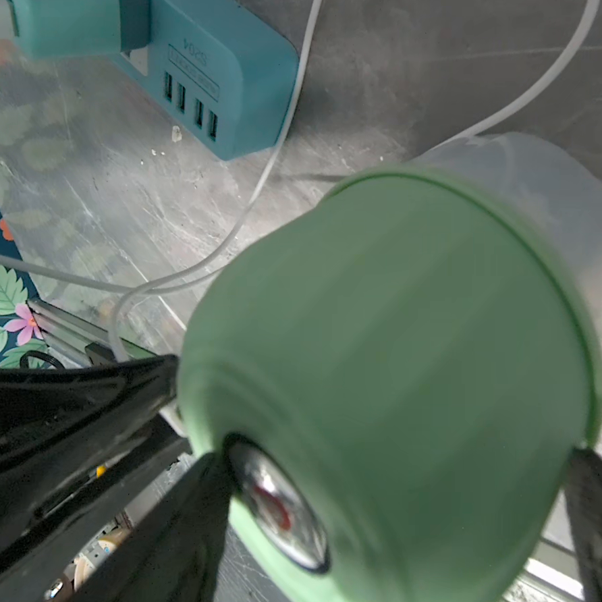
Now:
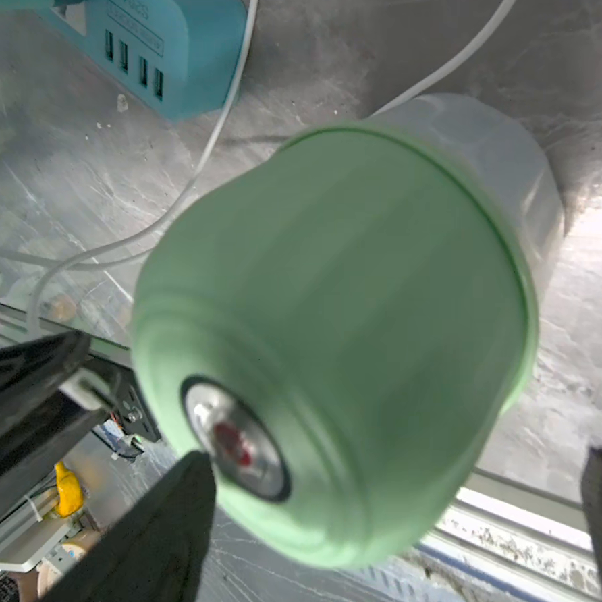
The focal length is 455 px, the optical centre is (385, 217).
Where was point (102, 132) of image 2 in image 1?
[155, 158]
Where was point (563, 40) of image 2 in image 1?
out of view
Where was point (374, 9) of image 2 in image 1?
[424, 63]
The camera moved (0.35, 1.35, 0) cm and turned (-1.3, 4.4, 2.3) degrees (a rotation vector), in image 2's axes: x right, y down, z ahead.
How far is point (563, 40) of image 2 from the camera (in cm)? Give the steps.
In image 1: out of view, so can't triangulate
Depth: about 13.4 cm
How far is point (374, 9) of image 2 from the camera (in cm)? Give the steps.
In image 1: (424, 63)
Lens distortion: small, but non-square pixels can throw off triangulation
Depth: about 16.1 cm
